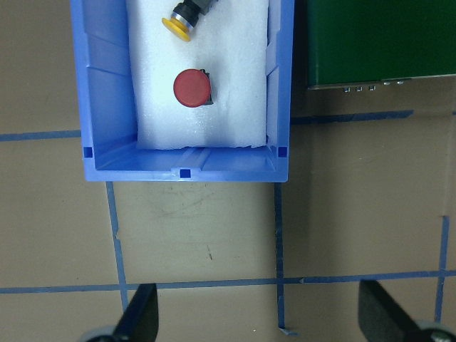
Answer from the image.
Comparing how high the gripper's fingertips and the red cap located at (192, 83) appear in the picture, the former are lower.
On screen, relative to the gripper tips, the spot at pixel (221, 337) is lower.
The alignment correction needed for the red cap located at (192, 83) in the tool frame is 2.0 inches to the left and 5.0 inches up.
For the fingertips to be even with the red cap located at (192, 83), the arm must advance 7.4 inches.
